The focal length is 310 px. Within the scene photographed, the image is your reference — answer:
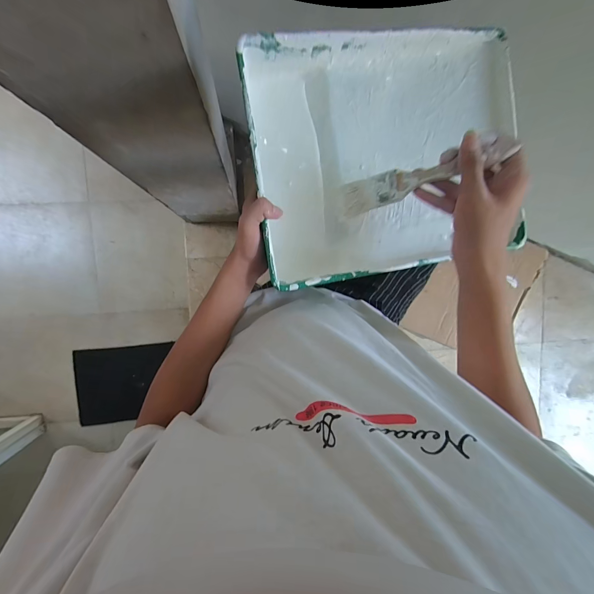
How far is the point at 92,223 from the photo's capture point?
1.651 meters

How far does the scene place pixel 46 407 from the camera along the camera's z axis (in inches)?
67.36

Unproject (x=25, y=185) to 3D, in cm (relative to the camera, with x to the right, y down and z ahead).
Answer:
(-141.0, -57.4, 158.2)

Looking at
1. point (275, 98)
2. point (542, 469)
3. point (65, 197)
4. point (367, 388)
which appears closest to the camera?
point (542, 469)

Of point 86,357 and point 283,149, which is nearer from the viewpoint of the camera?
point 283,149

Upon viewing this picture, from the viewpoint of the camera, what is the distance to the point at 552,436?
1269mm

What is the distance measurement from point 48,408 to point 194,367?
195.5 cm

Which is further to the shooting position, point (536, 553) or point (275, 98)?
point (275, 98)

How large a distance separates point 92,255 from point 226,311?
5.537 feet

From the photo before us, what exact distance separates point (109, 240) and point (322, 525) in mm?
1905

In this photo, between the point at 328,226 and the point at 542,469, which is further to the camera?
the point at 328,226

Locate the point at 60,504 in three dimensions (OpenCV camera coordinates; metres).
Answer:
(-0.197, 0.174, 0.248)

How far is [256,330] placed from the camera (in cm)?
36.7

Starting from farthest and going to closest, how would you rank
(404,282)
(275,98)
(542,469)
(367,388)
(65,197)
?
(65,197), (404,282), (275,98), (367,388), (542,469)

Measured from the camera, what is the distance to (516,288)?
1.195m

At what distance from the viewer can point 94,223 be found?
1649 mm

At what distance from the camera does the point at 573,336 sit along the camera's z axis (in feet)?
4.030

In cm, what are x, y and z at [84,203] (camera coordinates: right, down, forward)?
(-113.3, -49.4, 163.2)

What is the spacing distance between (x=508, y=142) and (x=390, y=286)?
0.262m

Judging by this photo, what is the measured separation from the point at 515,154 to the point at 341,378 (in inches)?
10.72

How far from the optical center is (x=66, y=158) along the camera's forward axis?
1.591m

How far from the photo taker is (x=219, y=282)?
380 millimetres

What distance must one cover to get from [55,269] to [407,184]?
197.9cm
